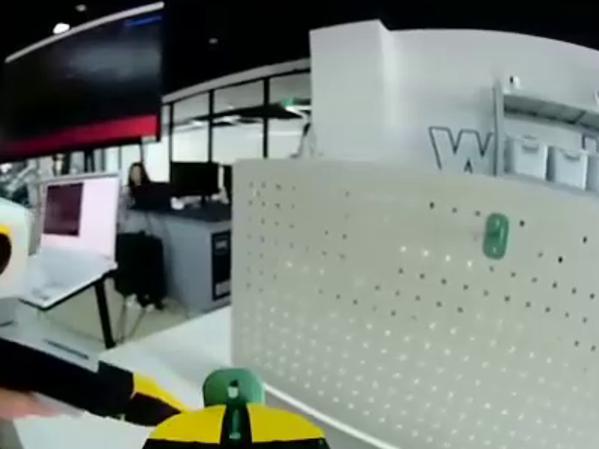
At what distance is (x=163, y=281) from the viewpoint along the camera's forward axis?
2582 mm

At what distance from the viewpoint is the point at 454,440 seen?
305 mm

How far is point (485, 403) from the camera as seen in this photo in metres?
0.287

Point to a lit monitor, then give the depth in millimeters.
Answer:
(79, 208), 722 millimeters

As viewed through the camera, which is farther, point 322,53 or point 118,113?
point 322,53

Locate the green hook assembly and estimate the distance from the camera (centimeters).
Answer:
(233, 389), 11.4 centimeters

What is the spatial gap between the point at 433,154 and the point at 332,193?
2.516 m

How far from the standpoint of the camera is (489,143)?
226.7 centimetres

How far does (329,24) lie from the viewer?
2.689 meters

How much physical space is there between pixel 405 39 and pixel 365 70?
560 millimetres

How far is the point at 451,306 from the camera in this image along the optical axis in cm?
31.4

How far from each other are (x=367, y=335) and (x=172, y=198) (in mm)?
2724

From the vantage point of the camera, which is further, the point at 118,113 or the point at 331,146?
the point at 331,146

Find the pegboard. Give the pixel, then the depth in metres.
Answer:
[456, 338], 0.311 metres

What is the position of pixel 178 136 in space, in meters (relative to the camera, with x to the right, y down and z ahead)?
(-1.967, -1.532, 4.980)

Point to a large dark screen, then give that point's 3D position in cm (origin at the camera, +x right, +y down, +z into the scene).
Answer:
[86, 82], at (-46.9, -35.3, 57.0)

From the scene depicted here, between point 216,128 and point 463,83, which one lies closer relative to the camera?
point 463,83

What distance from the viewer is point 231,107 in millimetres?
4323

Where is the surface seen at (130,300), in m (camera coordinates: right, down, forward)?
(-1.472, 0.662, 2.470)

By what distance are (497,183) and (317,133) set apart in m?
2.690

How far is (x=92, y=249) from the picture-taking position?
0.705 metres
